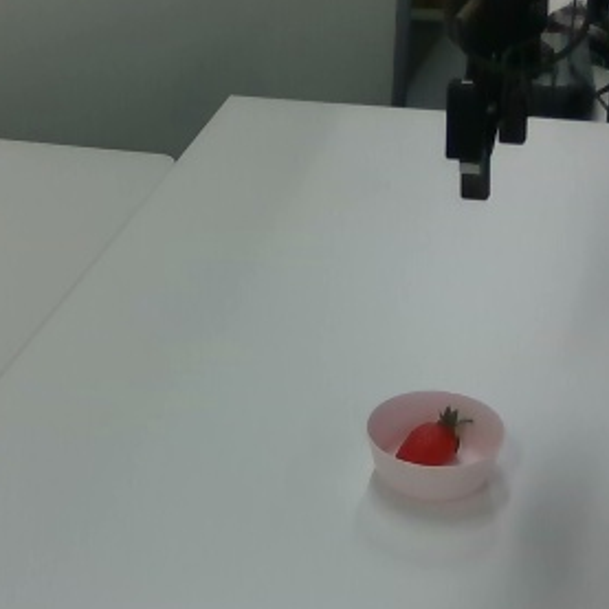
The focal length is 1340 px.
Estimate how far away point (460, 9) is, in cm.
96.3
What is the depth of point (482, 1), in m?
0.960
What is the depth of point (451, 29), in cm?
98.1
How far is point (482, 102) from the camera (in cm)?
96.6
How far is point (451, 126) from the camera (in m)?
0.983
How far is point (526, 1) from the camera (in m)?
0.949
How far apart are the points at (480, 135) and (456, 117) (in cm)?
2.2
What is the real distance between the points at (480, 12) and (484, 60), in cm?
3.6
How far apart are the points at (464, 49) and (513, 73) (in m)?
0.043
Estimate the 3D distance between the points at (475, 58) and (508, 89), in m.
0.038
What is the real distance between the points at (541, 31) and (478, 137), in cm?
8.8
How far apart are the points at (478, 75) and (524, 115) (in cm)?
11.1
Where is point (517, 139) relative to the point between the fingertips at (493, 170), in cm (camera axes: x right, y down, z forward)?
2.5, -3.0, 2.1
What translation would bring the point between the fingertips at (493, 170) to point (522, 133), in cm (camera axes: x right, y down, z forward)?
2.7, -3.4, 1.6
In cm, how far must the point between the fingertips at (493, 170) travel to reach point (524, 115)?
5.3
